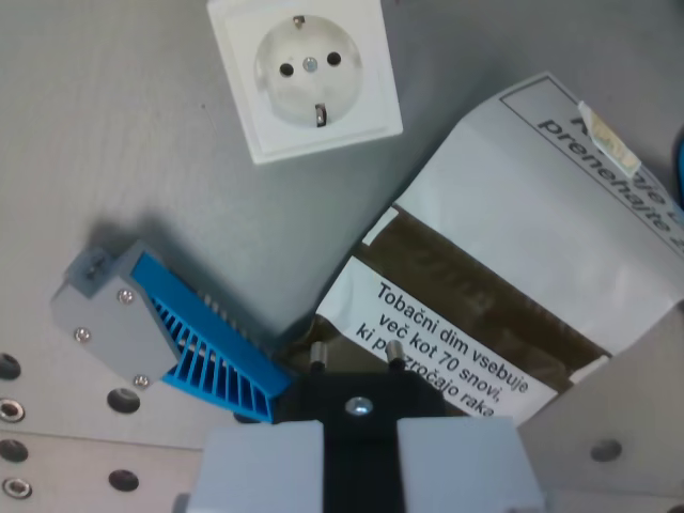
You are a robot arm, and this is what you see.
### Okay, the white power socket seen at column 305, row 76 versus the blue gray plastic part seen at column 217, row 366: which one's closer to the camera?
The white power socket

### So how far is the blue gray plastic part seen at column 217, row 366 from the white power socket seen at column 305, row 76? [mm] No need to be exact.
Roughly 149 mm

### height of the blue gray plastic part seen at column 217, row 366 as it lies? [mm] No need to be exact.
Roughly 34 mm

